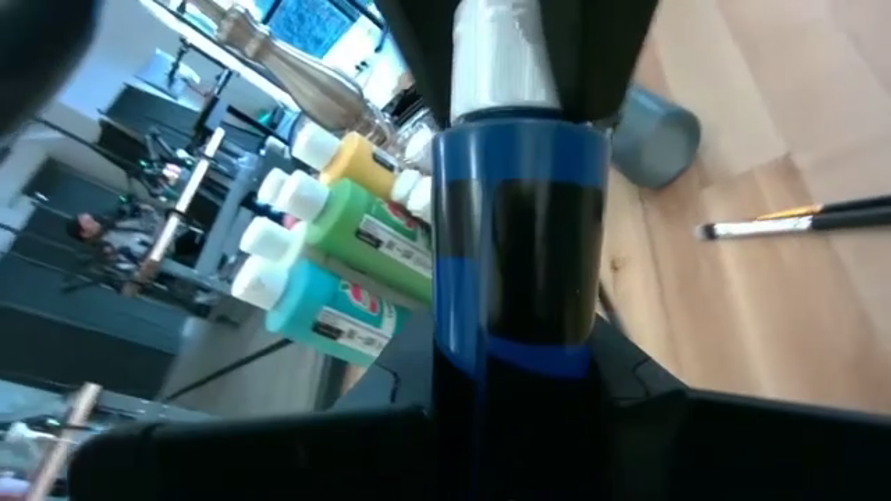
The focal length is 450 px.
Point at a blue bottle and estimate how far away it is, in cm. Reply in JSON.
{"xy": [326, 313], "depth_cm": 27.1}
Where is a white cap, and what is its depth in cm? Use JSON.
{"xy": [503, 77], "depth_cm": 7.2}
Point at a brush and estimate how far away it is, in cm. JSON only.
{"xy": [865, 217], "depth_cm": 19.0}
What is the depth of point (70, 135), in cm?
343.7
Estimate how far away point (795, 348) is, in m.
0.19
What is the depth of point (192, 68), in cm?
413.5
